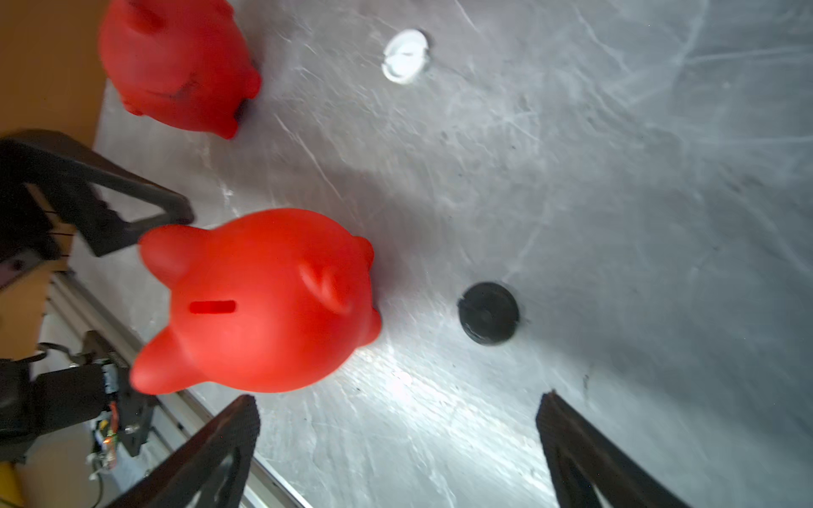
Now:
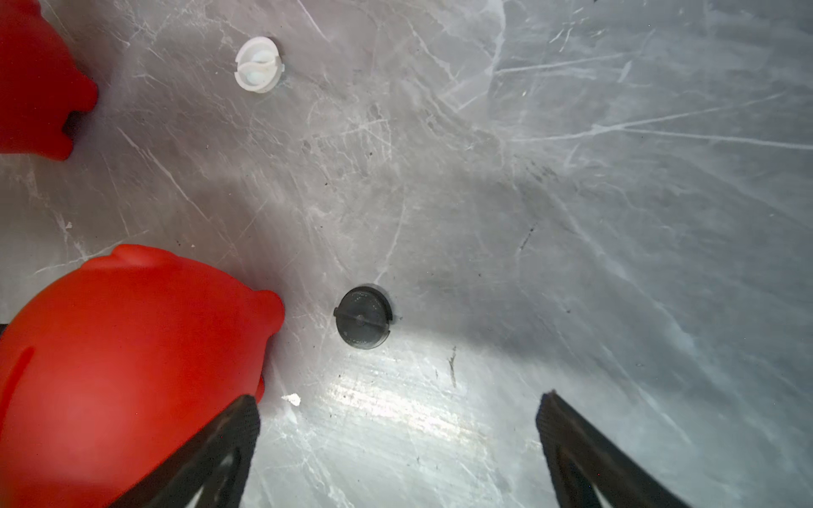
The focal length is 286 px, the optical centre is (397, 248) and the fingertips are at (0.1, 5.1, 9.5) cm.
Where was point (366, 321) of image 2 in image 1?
[491, 318]
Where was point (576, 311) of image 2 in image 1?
[774, 355]
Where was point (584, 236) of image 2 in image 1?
[801, 265]
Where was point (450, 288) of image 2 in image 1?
[594, 300]
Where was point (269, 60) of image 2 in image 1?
[416, 52]
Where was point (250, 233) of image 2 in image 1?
[378, 215]
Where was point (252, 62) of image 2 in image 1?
[399, 54]
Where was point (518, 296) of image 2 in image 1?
[687, 323]
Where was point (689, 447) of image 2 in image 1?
out of view
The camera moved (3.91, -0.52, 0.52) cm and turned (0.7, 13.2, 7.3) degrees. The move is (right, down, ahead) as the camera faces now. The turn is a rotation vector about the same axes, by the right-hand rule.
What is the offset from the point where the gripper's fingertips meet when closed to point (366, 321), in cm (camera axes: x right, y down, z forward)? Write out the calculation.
In image 1: (491, 318)
Lens distortion: small
Corrected for the turn = (491, 318) rotated by (-0.7, -13.2, -7.3) degrees = (430, 310)
Disparity in x = 430 - 366 = 64 px
Pixels from centre = 430 - 397 = 33 px
Depth = (focal length * move right - pixels from centre * move ahead) / disparity = (286 * 3.91 - 33 * 0.52) / 64 = (1118.26 - 17.16) / 64 = 1101.1 / 64 = 17.2 cm
Right of the camera ≈ -1.9 cm
Down from the camera ≈ 4.1 cm
Offset = (right, down, depth) - fingertips = (-1.9, 4.1, 17.2) - (0.1, 5.1, 9.5) = (-2.0, -1.0, 7.7) cm
Would closing now pinch that exact spot? no
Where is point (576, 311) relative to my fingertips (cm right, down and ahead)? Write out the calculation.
In image 1: (774, 355)
Lens distortion: small
Corrected for the turn = (774, 355) rotated by (-0.7, -13.2, -7.3) degrees = (642, 300)
Disparity in x = 642 - 576 = 66 px
Pixels from centre = 642 - 397 = 245 px
Depth = (focal length * move right - pixels from centre * move ahead) / disparity = (286 * 3.91 - 245 * 0.52) / 66 = (1118.26 - 127.4) / 66 = 990.86 / 66 = 15.0 cm
Right of the camera ≈ 9.4 cm
Down from the camera ≈ 3.1 cm
Offset = (right, down, depth) - fingertips = (9.4, 3.1, 15.0) - (0.1, 5.1, 9.5) = (9.3, -2.0, 5.5) cm
Would closing now pinch that exact spot? no
